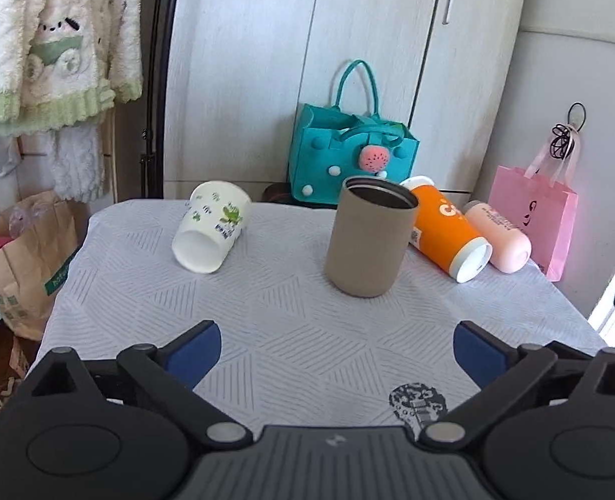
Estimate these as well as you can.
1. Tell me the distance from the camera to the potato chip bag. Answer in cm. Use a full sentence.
I don't see the potato chip bag anywhere in the frame.
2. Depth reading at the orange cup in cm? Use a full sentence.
Along the camera's viewing axis, the orange cup is 41.1 centimeters out.
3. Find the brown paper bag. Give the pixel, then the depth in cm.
(x=24, y=259), 71.7 centimeters
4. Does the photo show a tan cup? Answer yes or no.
yes
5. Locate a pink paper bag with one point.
(x=536, y=219)
